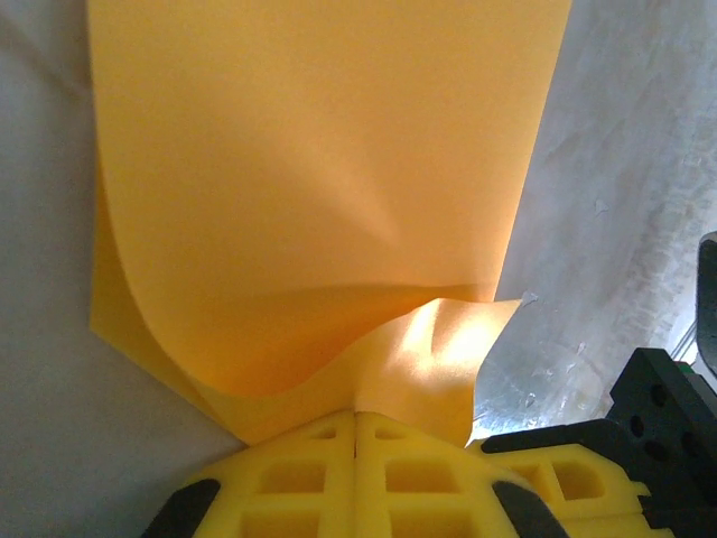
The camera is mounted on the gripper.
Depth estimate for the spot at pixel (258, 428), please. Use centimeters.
7.6 centimeters
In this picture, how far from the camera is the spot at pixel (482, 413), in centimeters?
14.5 centimeters
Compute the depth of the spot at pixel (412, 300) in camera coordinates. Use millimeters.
97 millimeters
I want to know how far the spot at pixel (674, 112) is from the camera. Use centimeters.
19.3 centimeters
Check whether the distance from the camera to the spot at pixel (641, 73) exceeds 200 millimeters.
no
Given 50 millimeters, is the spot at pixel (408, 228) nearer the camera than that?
no
